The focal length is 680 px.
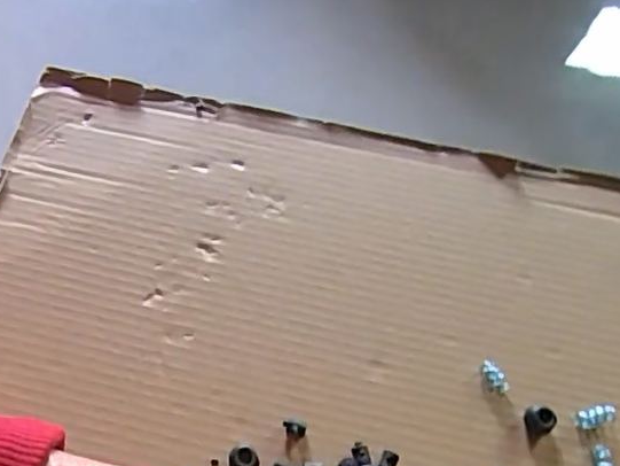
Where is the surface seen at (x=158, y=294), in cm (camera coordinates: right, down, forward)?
(-8.9, 3.6, 38.8)

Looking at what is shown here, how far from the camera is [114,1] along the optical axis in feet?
4.222

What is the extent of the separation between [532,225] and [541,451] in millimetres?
139

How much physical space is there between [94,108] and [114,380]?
0.621ft

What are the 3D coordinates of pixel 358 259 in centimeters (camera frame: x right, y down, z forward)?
(2.7, 1.6, 41.9)

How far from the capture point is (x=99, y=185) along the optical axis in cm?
41.7

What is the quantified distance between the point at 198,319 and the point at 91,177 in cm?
11.9

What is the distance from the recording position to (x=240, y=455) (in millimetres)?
341

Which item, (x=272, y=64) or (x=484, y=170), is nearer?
(x=484, y=170)

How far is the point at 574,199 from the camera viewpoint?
1.510ft

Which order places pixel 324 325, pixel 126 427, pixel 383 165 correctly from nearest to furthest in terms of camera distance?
1. pixel 126 427
2. pixel 324 325
3. pixel 383 165

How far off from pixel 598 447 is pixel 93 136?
346 mm

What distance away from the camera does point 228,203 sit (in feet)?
1.391

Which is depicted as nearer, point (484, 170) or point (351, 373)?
point (351, 373)

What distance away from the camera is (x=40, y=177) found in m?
0.412

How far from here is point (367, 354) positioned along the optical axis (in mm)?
392

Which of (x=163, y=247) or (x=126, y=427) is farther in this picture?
(x=163, y=247)

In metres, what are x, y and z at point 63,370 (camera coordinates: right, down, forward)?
(-0.137, 0.076, 0.358)

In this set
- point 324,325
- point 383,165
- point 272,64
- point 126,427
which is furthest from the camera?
point 272,64

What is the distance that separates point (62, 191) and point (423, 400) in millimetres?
248

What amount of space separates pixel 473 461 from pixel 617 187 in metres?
0.206

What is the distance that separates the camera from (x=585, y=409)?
1.276 ft

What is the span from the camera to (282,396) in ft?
1.221
